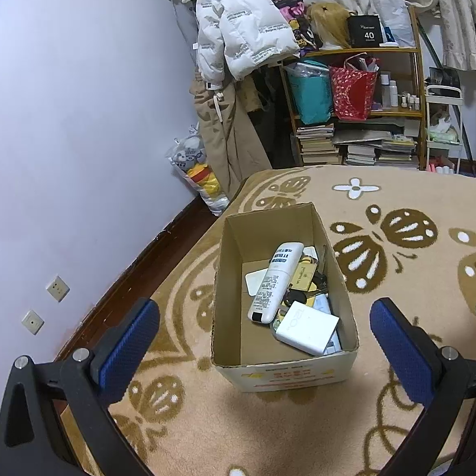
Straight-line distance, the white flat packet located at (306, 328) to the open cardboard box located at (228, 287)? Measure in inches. 4.8 in.
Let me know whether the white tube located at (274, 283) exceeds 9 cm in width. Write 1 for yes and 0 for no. 0
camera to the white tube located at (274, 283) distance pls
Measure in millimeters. 341 mm.
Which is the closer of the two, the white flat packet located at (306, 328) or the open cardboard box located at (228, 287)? The white flat packet.
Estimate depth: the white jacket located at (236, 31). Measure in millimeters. 708 mm.
